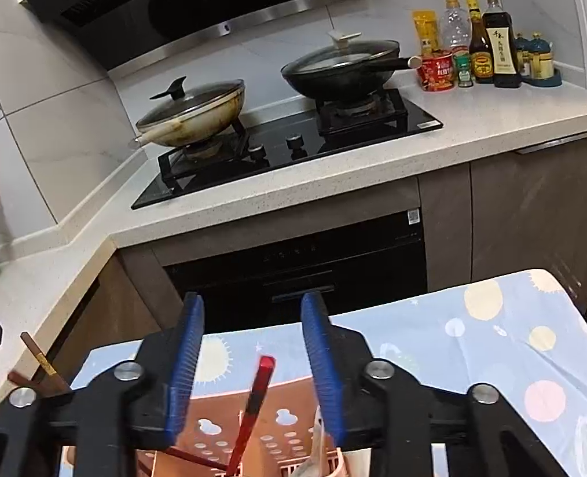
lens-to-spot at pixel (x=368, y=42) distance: 80.6 centimeters.
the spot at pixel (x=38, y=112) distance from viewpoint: 70.0 centimeters.
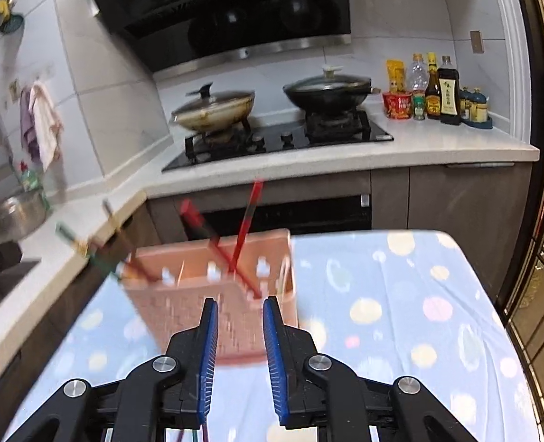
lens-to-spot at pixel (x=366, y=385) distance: 7.3 centimeters.
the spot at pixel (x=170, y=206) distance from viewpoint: 88.5 centimeters.
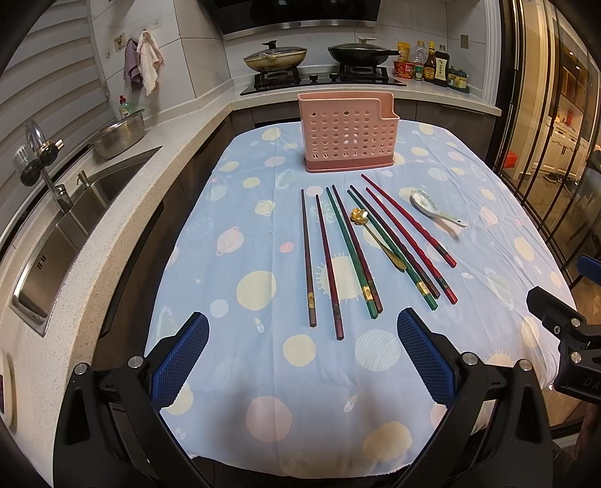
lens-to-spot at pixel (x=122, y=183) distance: 55.9 centimeters.
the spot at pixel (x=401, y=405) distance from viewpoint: 16.6 centimeters.
